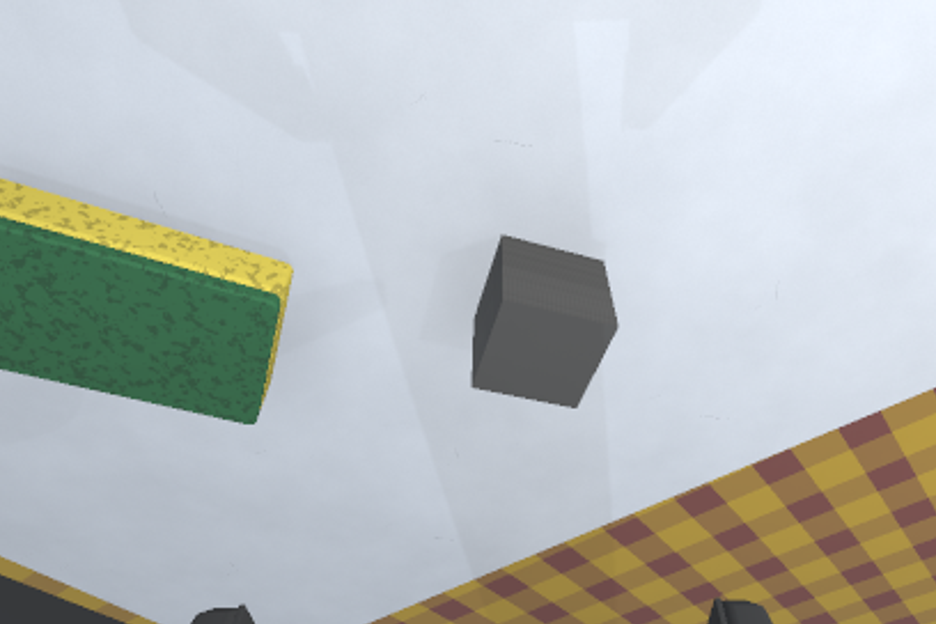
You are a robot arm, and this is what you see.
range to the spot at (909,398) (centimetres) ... 30.1
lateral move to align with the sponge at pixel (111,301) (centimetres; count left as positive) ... 12.7
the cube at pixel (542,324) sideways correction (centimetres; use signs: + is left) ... -1.4
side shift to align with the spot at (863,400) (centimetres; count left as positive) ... -16.1
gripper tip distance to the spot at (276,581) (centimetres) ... 30.4
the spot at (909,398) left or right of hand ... right
